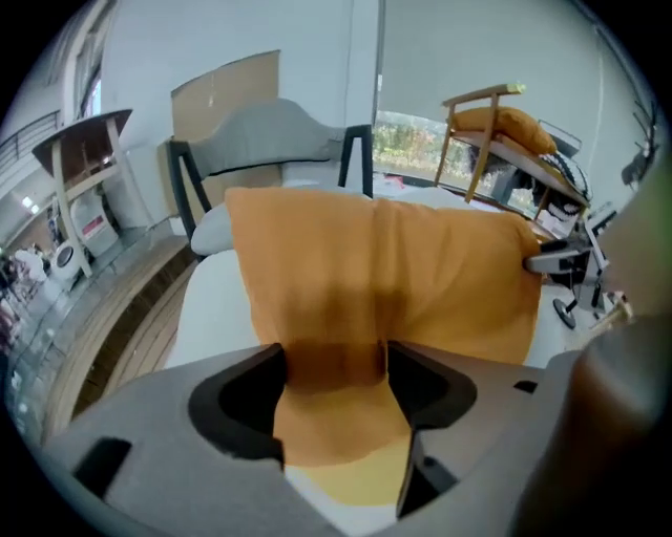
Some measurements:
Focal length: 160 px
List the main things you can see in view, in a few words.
orange cloth, gripper jaws, chairs, cardboard, window, small table
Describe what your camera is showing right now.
A gripper holds an orange cloth in front of a grey chair with dark arms, with a wooden chair holding an orange cushion and a window behind it.
Please tell me the depth of the grey chair at (274, 137) as seen from the camera.
46.8 cm
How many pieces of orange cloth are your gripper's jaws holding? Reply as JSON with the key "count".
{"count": 1}
